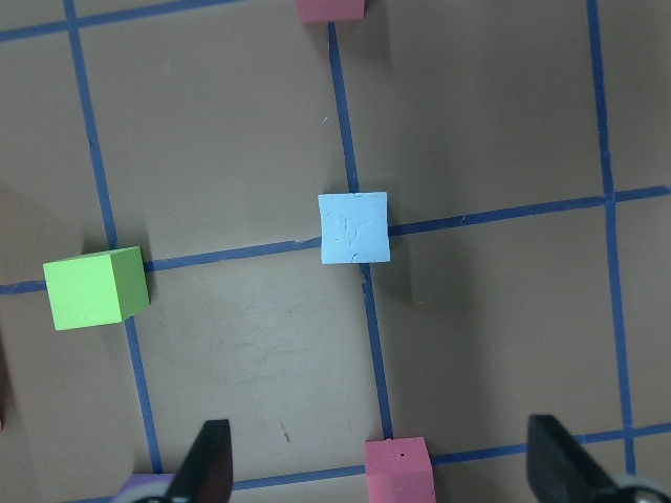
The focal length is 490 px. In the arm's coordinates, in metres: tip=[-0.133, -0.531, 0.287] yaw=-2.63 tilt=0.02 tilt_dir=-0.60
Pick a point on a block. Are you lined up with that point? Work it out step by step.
Block: pixel (94, 288)
Spot straight below the gripper: (356, 282)
Offset right in the picture ≈ -0.228 m
Offset up in the picture ≈ 0.007 m
Picture right, in the arm's axes = (cos(yaw), sin(yaw)) = (cos(-2.63), sin(-2.63)) = (-0.872, -0.490)
Picture up, in the arm's axes = (-sin(yaw), cos(yaw)) = (0.490, -0.872)
Move = offset right * picture right + offset up * picture up = -0.228 * (-0.872, -0.490) + 0.007 * (0.490, -0.872) = (0.202, 0.106) m
Goal = tip + move = (-0.133, -0.531) + (0.202, 0.106) = (0.069, -0.425) m
Length of the move = sqrt(0.202^2 + 0.106^2) = 0.228 m
Lined up (within 0.02 m)? 0.228 >= 0.02, so no
